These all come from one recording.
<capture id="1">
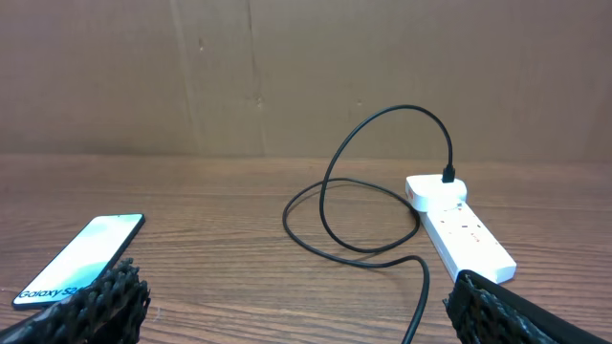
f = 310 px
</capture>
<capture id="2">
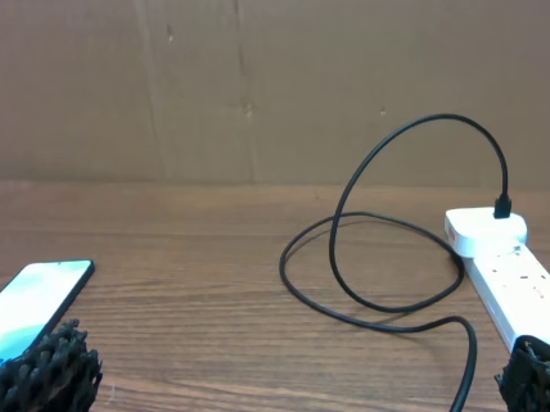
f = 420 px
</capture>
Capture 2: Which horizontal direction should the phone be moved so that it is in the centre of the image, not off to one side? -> right
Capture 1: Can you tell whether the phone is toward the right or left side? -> left
